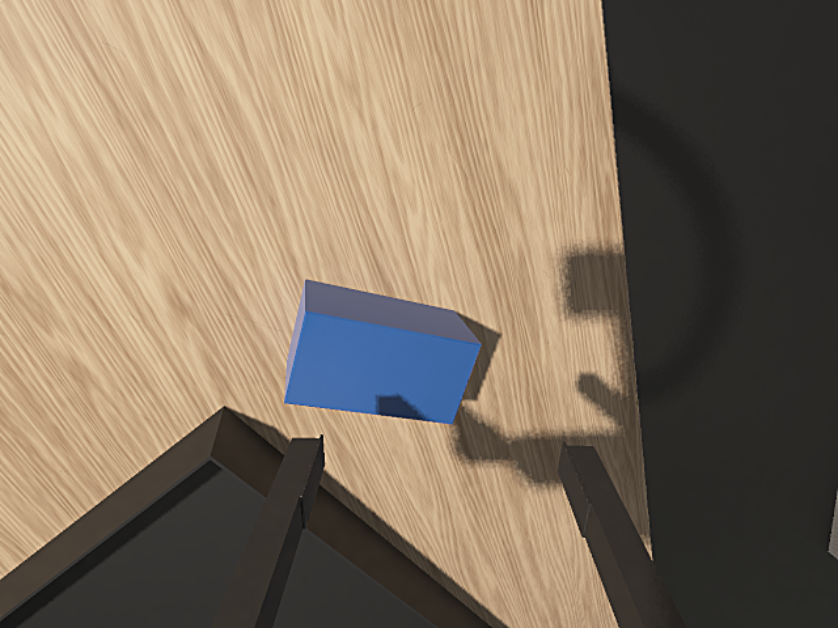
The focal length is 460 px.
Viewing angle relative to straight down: 25°
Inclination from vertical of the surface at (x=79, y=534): 0°
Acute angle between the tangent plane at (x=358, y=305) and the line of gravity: 0°
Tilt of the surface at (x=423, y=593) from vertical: 0°
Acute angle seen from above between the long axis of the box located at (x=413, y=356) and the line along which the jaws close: 16°
